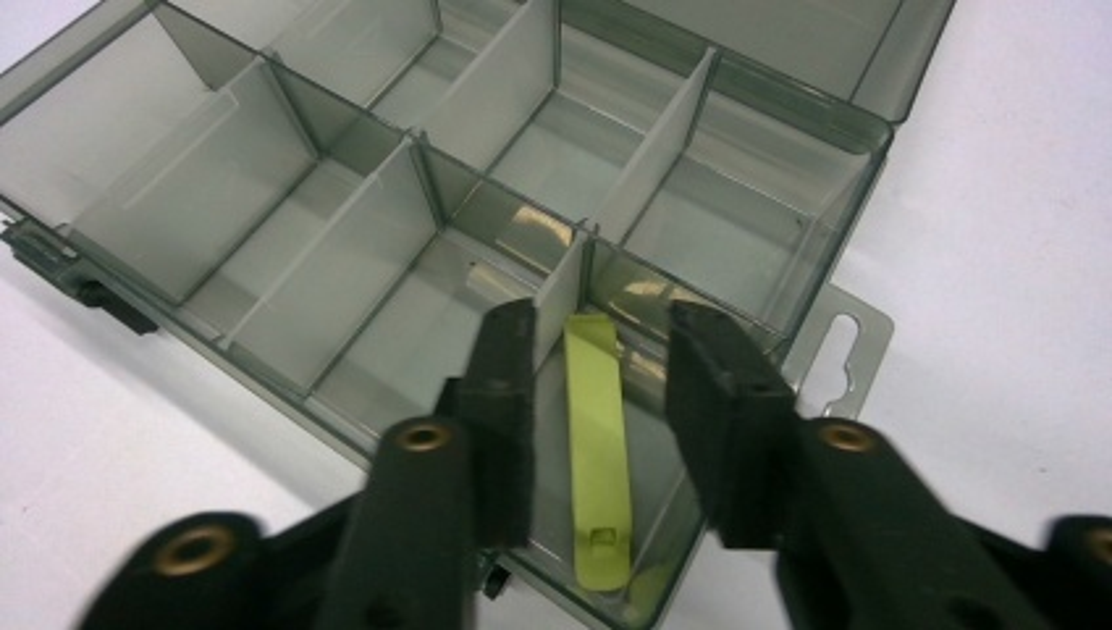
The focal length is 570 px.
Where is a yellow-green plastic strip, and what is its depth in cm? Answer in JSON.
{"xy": [596, 460], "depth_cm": 13.6}
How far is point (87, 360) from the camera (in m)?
0.16
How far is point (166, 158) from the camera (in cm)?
13.4
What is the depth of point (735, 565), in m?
0.14
